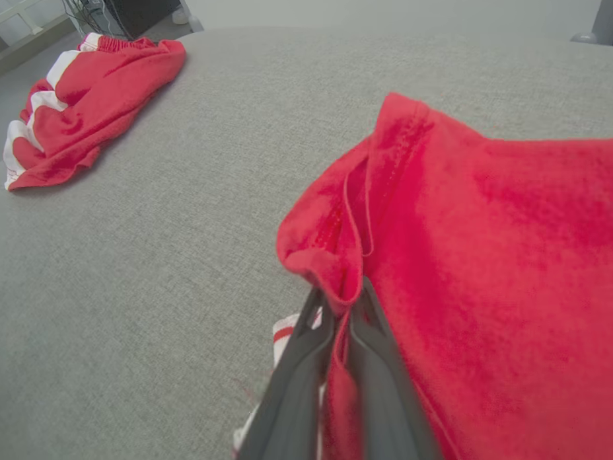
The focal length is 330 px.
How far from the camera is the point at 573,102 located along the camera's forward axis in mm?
186

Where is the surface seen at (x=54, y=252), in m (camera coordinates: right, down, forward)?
(-0.177, 0.016, 0.240)

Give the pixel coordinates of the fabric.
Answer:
(540, 255)

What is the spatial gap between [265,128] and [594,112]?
0.688ft

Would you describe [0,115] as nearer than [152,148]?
No

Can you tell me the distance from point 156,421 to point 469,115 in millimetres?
237

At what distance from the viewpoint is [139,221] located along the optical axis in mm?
226

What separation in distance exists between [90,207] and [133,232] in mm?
62

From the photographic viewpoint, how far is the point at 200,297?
6.74 inches

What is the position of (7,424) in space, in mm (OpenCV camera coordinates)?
(-163, 106, 175)

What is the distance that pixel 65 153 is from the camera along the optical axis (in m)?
0.282

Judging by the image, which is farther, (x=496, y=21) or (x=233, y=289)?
(x=496, y=21)

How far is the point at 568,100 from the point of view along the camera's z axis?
188 millimetres

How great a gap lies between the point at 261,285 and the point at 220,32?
43.0 centimetres

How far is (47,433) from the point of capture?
16.2cm

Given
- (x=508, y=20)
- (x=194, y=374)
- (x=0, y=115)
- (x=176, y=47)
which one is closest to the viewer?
(x=194, y=374)

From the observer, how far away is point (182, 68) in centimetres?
38.8

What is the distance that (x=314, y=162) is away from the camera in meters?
0.208
